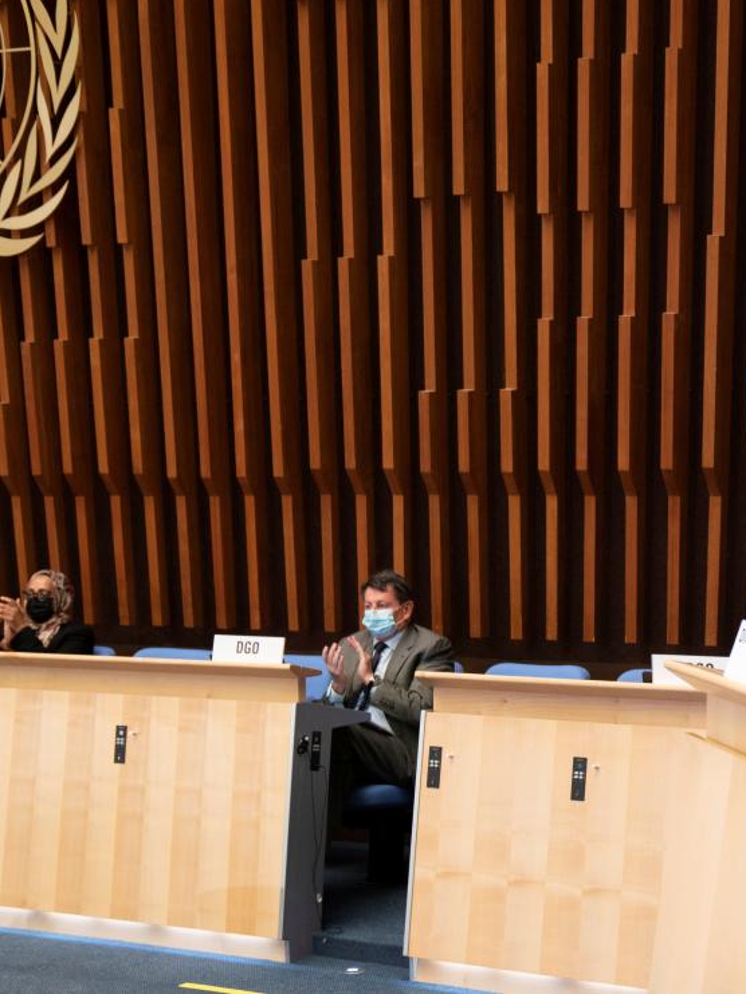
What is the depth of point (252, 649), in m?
5.035
